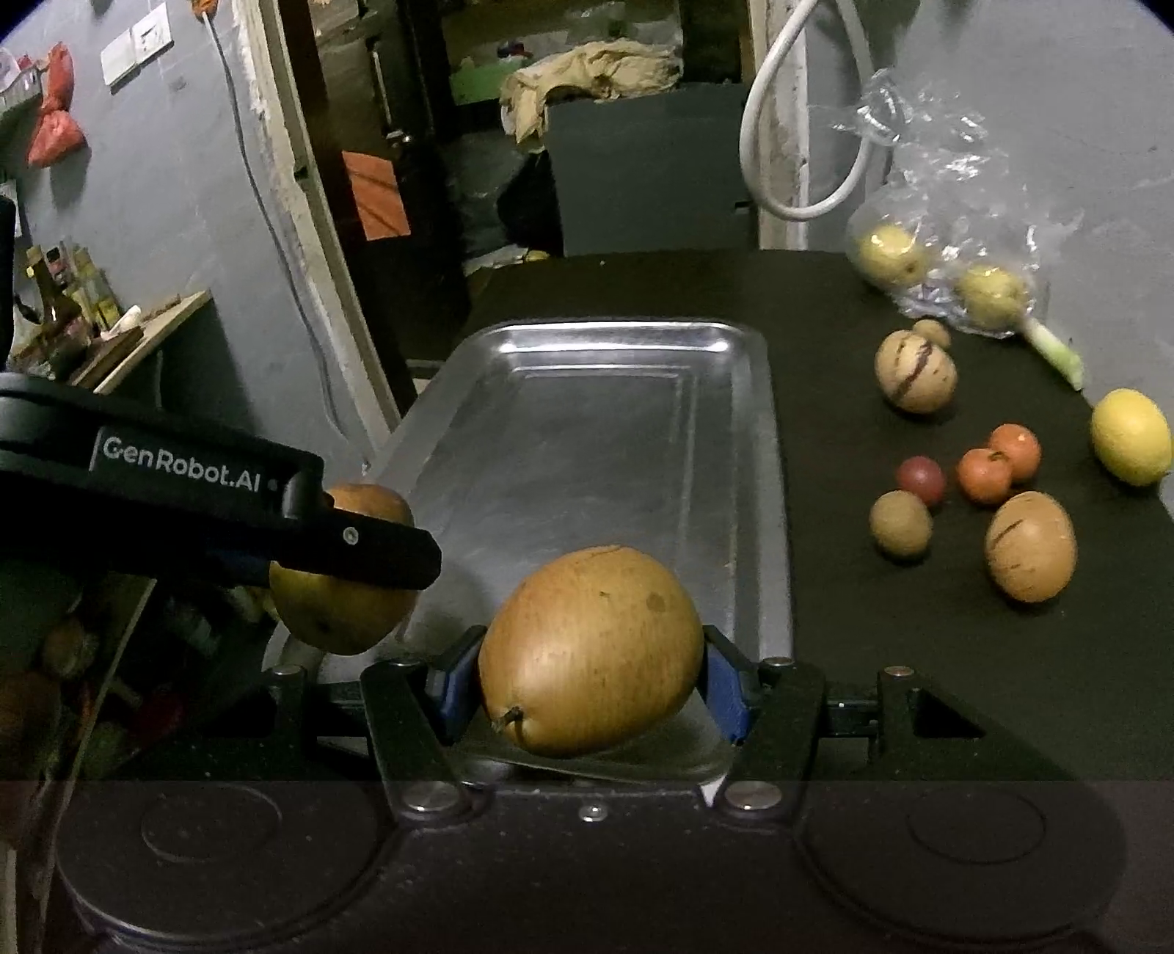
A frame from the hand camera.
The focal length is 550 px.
Sweeping a vertical line from the image's left edge toward its right, would it reach the brown pear before the red plum?
yes

A gripper starting at the camera moves straight at a fixed speed. Which of the red plum or the brown pear takes less time to reach?
the brown pear

Which way would a fan aimed from the brown kiwi at the brown pear push the air, left or right as seen by the camera?
left

